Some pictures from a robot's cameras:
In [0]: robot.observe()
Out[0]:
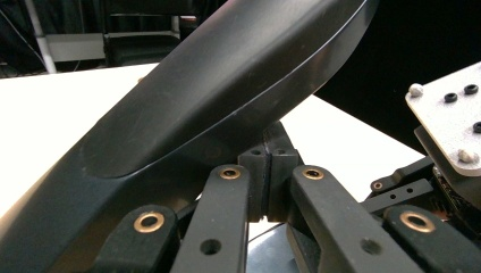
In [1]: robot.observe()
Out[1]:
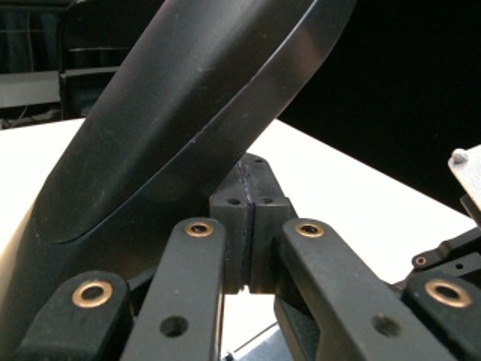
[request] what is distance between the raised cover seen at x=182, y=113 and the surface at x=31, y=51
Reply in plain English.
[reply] It's about 81.5 in.
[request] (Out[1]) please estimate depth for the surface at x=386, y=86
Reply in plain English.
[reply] About 42.3 in from the camera.
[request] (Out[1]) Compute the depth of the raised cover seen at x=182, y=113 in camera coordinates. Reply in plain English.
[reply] Its depth is about 3.0 in.
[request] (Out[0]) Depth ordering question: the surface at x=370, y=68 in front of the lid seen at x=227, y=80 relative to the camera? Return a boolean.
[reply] False
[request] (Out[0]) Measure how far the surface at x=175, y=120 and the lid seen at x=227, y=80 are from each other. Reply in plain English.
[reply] Looks like 0.8 in.
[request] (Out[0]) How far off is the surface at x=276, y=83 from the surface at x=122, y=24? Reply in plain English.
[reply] About 83.9 in, straight-line.
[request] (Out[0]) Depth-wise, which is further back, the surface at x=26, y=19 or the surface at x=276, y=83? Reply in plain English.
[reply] Probably the surface at x=26, y=19.
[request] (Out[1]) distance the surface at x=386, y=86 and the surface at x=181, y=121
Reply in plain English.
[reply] Roughly 45.0 in.
